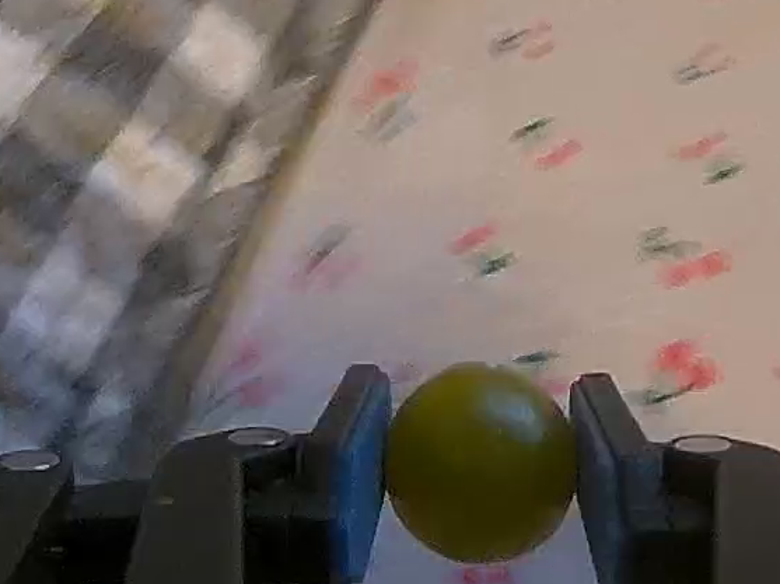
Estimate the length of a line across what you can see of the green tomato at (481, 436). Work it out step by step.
Actual size ≈ 2.8 cm
Endpoints: (481, 364), (481, 563)
Size in the image = 563 - 364 = 199 px
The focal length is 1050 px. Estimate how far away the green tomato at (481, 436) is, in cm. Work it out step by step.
Depth = focal length · actual size / size in the image = 1050 · 2.8 / 199 = 14.8 cm
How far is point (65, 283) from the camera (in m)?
0.17
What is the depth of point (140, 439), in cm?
17.5
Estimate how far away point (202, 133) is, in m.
0.19
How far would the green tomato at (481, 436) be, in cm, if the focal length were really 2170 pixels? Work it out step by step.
Depth = focal length · actual size / size in the image = 2170 · 2.8 / 199 = 30.5 cm
